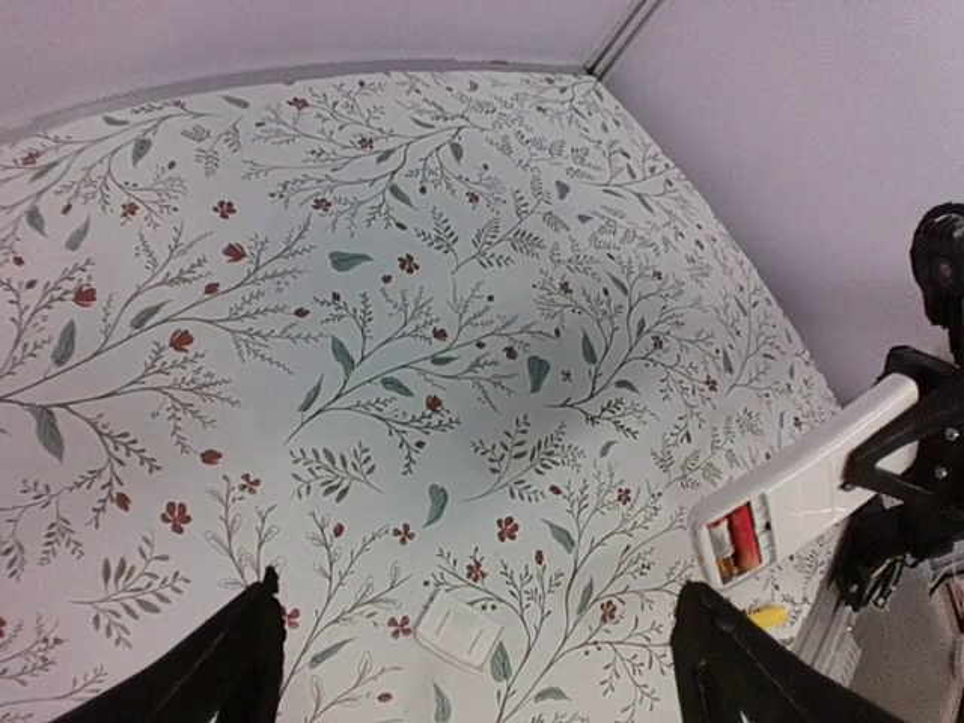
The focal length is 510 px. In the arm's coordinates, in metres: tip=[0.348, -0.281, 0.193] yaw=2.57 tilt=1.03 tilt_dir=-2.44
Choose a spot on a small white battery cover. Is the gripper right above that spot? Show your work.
Small white battery cover: pixel (454, 628)
Where the gripper would land: (323, 611)
Error right in the picture ≈ 0.076 m
Error up in the picture ≈ -0.006 m
Picture right, in the arm's axes = (cos(yaw), sin(yaw)) = (cos(2.57), sin(2.57)) = (-0.841, 0.541)
Picture up, in the arm's axes = (-sin(yaw), cos(yaw)) = (-0.541, -0.841)
Move = error right * picture right + error up * picture up = 0.076 * (-0.841, 0.541) + (-0.006) * (-0.541, -0.841) = (-0.061, 0.046) m
Target = tip + move = (0.348, -0.281) + (-0.061, 0.046) = (0.287, -0.235) m
Length of the move = sqrt((-0.061)^2 + 0.046^2) = 0.076 m
Lined up (within 0.02 m)? 0.076 >= 0.02, so no
